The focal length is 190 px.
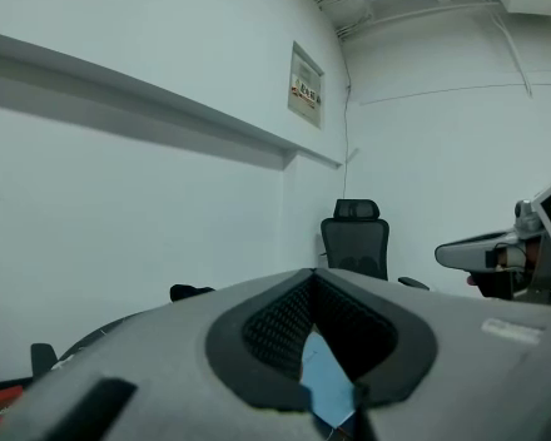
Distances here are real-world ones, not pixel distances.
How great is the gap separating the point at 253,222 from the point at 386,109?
4.905 ft

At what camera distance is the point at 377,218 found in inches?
50.06

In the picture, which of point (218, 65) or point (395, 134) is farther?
point (395, 134)

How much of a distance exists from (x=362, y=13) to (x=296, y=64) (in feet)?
3.824

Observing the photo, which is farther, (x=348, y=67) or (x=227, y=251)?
(x=348, y=67)

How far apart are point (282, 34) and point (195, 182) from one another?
1.022 m

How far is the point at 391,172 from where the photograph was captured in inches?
53.88

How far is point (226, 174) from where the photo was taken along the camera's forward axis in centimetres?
91.2

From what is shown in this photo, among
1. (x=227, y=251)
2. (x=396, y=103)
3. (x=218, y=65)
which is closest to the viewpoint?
(x=218, y=65)

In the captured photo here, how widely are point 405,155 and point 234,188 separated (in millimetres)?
1366

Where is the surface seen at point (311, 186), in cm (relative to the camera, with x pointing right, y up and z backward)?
(25.5, 24.5, -132.6)

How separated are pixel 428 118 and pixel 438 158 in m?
0.360

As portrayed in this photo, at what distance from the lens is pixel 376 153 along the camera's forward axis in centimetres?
143.1

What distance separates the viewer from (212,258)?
91.3cm

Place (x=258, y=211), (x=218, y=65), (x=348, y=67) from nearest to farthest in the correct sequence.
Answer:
(x=218, y=65) → (x=258, y=211) → (x=348, y=67)

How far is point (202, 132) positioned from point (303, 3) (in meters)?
1.419

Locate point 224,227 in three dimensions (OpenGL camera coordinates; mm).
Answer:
(-249, -37, -946)

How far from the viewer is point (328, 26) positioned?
1.197m

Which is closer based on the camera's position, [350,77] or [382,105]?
[382,105]

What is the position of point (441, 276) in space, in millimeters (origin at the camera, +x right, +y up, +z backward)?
(1295, -524, -1193)

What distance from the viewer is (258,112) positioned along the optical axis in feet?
2.639

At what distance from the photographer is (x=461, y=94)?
2.787 ft

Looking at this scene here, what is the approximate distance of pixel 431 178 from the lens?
3.814ft
